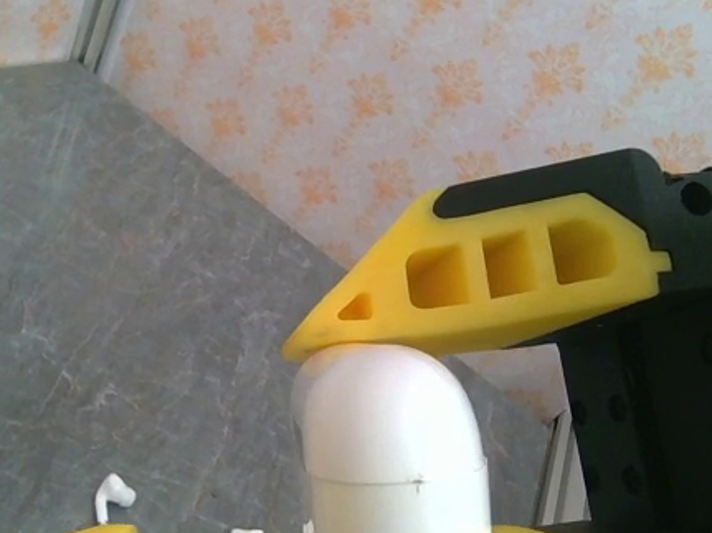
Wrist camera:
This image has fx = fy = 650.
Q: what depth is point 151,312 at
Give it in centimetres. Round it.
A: Estimated at 52 centimetres.
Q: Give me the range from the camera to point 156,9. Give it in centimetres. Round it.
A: Its depth is about 78 centimetres.
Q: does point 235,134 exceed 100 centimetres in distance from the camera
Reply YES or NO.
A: NO
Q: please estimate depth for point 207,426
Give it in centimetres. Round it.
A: Around 46 centimetres.
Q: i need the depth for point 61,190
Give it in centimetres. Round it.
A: Looks like 58 centimetres.
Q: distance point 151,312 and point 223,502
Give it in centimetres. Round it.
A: That's roughly 18 centimetres.
